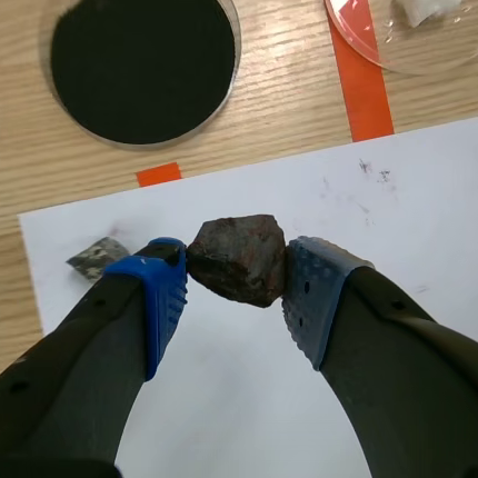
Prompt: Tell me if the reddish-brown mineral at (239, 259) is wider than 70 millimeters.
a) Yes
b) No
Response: b

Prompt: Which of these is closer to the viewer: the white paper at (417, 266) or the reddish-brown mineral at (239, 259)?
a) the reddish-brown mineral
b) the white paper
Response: a

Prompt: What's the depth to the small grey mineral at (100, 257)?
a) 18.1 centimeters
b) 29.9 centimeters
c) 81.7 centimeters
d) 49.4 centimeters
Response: a

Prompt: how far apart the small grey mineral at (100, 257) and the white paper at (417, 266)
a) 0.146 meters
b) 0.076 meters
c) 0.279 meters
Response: a

